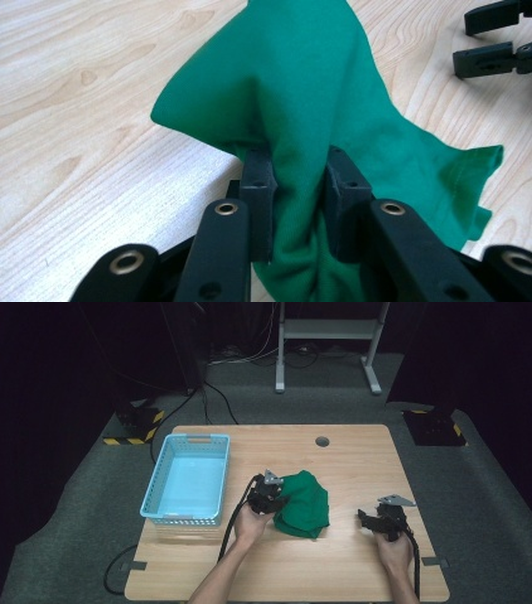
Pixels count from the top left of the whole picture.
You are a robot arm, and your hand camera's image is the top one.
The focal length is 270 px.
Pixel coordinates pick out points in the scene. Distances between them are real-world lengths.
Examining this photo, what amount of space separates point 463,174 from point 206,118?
0.184 metres

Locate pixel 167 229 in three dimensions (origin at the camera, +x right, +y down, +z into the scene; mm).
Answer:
(-56, 45, 156)

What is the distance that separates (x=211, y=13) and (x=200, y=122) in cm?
18.2

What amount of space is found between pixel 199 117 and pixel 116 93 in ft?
0.401

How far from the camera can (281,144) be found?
0.093 m

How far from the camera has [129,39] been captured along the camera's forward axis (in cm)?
22.5

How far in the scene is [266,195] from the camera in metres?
0.078

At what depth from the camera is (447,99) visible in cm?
22.9

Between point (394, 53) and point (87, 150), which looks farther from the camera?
point (394, 53)

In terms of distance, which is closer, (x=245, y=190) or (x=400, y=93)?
(x=245, y=190)

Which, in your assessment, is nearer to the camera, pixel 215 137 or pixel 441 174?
pixel 215 137

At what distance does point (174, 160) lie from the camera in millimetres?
177

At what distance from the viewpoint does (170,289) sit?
0.062 metres

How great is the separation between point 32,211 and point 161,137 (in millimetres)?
82

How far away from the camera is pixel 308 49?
9.6 cm

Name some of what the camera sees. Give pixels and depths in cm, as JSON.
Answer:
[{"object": "green cloth", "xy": [313, 95], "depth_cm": 9.4}]

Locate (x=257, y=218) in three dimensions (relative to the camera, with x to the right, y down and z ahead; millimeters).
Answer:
(-2, 20, 79)

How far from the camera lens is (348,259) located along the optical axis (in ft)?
0.261
